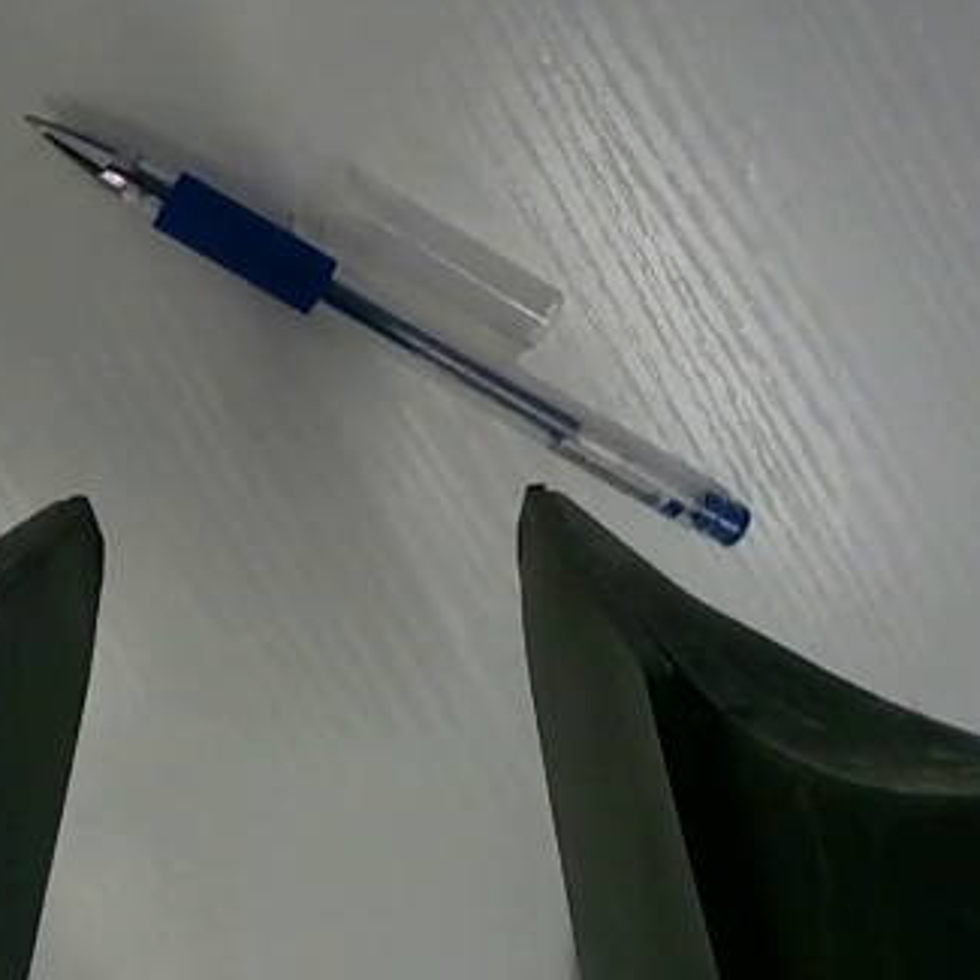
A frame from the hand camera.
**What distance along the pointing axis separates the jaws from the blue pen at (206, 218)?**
Around 0.060 metres.

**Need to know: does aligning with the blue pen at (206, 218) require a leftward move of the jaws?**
Yes.

